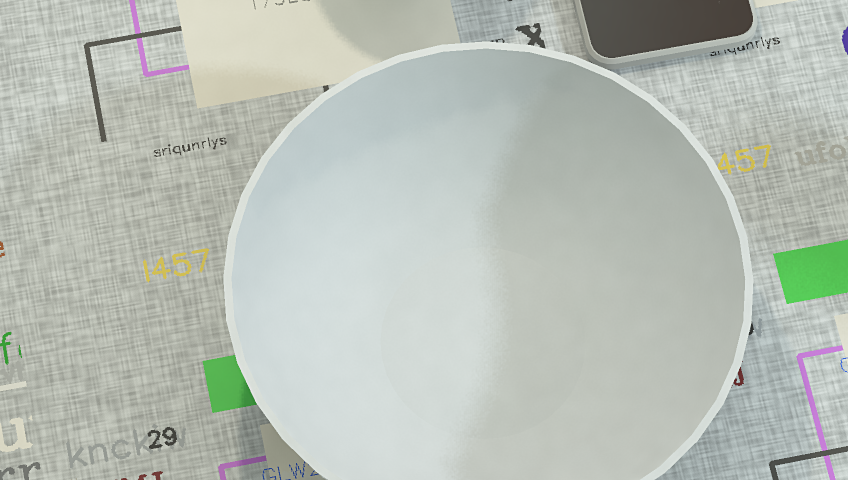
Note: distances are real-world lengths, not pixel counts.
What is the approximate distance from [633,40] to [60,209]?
23.8 centimetres

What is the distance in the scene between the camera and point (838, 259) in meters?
1.194

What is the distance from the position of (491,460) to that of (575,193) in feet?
0.365

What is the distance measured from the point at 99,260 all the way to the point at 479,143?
0.155m

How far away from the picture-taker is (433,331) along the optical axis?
1176 millimetres

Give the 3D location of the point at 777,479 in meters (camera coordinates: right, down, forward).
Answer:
(0.135, 0.091, 1.158)

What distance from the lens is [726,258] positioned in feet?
3.725

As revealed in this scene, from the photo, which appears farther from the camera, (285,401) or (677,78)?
(677,78)

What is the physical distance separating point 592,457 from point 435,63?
16.1 cm

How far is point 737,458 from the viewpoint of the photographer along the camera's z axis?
116.1 centimetres

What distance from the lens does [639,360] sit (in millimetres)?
1163

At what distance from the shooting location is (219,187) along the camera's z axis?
1.203 metres

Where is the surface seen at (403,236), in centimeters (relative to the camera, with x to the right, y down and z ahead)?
(-0.8, -0.1, 118.8)

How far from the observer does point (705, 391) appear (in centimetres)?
112.0

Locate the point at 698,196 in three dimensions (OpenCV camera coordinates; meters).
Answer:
(0.103, -0.016, 1.147)

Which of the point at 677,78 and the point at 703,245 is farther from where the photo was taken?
the point at 677,78

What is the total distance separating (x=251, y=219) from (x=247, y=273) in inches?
0.79

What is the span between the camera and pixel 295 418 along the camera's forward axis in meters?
1.125

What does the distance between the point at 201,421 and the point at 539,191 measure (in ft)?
0.522

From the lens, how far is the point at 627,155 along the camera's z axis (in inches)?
45.97
